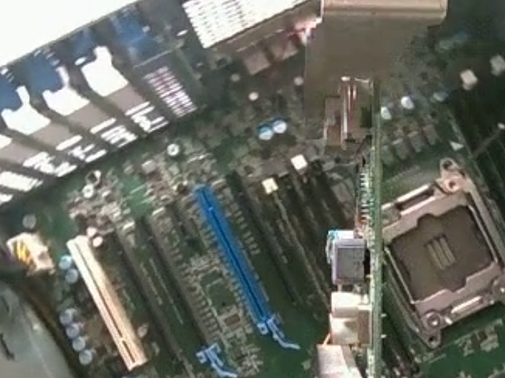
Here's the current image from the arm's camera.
Operator: Not the length, the width: how wide is the cpu socket at (448,259)?
a. 4.9 centimeters
b. 3.3 centimeters
c. 7.2 centimeters
d. 2.2 centimeters
Robot: c.
Operator: What's the distance to the motherboard at (194,254) from the camera position?
a. 23.2 centimeters
b. 37.8 centimeters
Robot: b.
